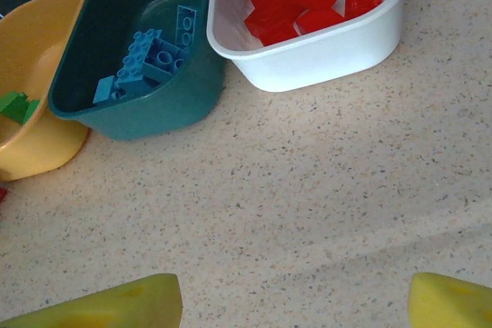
Is the white bin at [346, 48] positioned less than 10 cm from the arm's fingertips? Reply YES or NO.
Answer: NO
